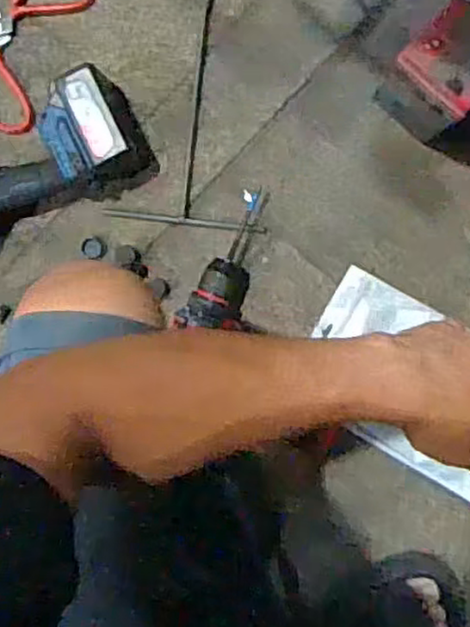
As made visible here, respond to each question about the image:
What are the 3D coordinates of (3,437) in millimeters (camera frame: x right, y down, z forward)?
(-106, 56, 315)

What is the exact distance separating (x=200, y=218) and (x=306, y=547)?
0.361m

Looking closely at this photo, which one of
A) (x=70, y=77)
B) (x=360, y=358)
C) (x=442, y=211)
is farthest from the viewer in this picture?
(x=442, y=211)

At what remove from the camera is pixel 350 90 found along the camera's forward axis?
73.1 centimetres

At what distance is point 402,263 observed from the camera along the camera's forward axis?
0.754 m

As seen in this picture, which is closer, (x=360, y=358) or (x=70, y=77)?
(x=360, y=358)

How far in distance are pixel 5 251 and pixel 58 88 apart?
0.666ft

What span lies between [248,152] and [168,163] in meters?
0.088

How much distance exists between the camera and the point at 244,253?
2.477 ft

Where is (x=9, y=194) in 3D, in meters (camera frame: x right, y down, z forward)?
(-0.249, -0.132, 0.738)

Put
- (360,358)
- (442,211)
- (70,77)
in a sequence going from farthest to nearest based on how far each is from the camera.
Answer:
(442,211)
(70,77)
(360,358)

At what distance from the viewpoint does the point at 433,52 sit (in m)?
0.584

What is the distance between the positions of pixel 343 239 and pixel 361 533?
1.011ft

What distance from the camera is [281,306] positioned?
0.756 m

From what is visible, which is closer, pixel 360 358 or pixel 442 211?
pixel 360 358

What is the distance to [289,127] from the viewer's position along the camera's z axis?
743 mm

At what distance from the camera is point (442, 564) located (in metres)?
0.762

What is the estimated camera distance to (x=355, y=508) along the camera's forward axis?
0.766 m

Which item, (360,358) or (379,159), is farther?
(379,159)

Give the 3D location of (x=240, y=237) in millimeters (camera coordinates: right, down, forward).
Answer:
(5, -84, 753)

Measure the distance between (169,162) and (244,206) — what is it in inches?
3.78

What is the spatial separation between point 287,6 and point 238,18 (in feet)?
0.174

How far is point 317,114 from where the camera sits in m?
0.740
